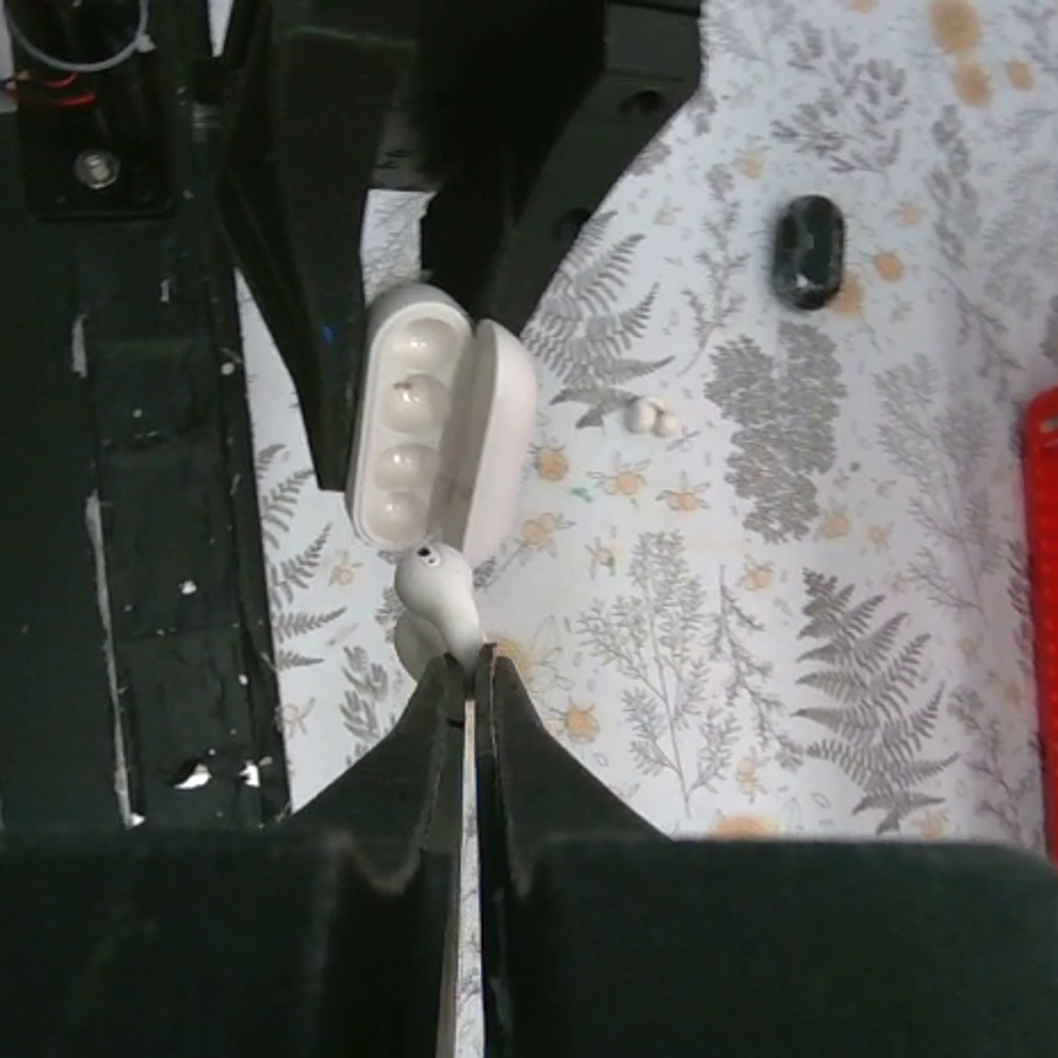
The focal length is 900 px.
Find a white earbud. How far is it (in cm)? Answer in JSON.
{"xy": [432, 575], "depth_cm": 14.3}
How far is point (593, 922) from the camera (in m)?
0.032
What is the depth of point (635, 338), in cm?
50.1
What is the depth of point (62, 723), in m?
0.422
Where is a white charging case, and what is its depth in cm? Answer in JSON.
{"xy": [448, 411], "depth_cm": 21.2}
